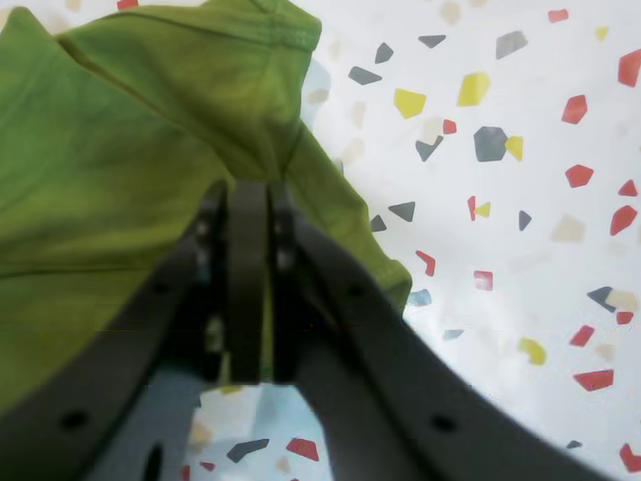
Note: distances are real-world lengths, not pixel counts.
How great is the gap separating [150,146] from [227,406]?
0.12m

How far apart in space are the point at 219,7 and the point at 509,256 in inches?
5.72

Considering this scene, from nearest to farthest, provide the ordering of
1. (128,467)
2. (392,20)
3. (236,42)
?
(128,467)
(236,42)
(392,20)

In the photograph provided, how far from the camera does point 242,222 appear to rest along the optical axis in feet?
0.32

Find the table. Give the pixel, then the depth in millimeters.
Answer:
(560, 207), 198 millimeters

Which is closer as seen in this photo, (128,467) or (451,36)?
(128,467)

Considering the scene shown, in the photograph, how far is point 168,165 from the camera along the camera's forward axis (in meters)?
0.17

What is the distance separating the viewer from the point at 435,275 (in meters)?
0.20

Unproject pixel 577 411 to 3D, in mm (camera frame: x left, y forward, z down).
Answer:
(-103, 201, 70)

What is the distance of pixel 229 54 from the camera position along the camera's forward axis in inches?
6.12

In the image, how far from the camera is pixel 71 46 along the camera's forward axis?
0.500 ft

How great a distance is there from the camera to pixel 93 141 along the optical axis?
161mm

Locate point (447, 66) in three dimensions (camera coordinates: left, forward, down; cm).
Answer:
(-4.9, 19.4, -6.9)

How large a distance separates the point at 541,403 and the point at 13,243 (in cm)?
22.1

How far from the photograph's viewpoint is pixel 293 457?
199mm

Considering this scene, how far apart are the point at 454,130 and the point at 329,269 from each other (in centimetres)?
12.7

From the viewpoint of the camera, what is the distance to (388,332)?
77 mm

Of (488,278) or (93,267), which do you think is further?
(488,278)
